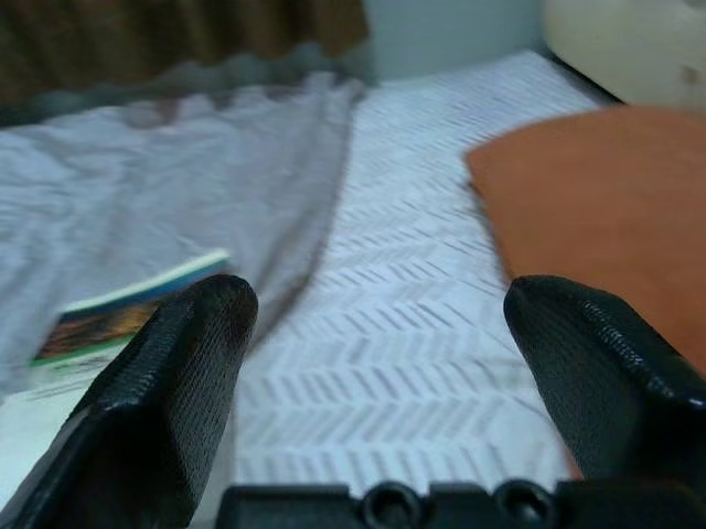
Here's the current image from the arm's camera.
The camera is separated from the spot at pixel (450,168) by 0.63 m.
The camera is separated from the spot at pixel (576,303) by 0.08 m.
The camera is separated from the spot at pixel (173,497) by 0.07 m.
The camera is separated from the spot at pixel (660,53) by 0.51 m.
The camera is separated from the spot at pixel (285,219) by 0.56 m.
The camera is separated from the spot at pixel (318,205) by 0.60 m.
